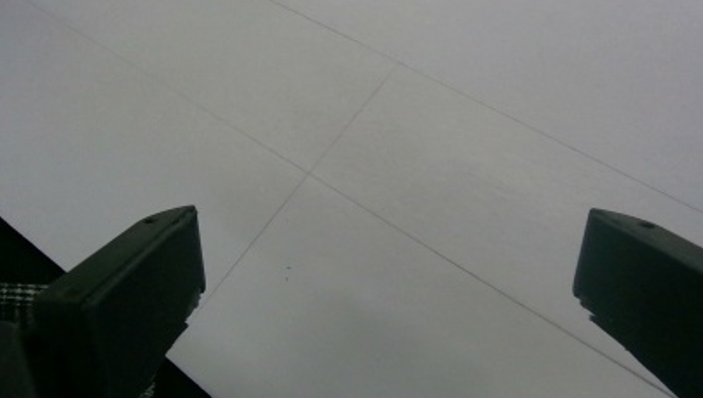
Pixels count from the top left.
From the camera's viewpoint, the farther of point (311, 171) and point (138, 267) is point (311, 171).
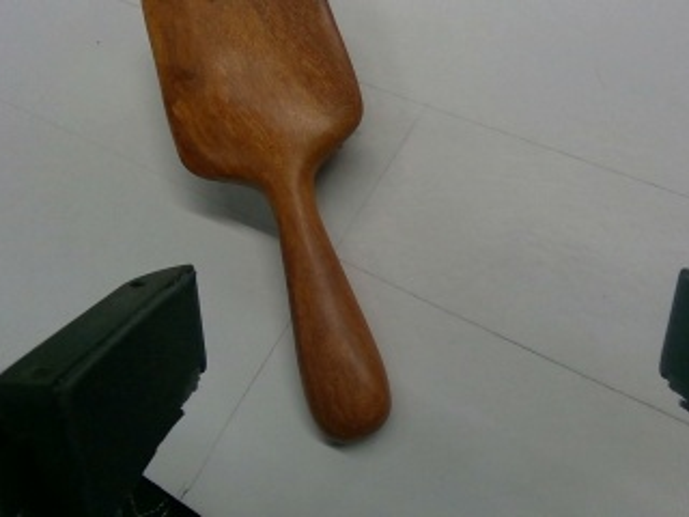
From the camera's viewpoint, the farther of point (591, 91) and point (44, 113) is point (44, 113).
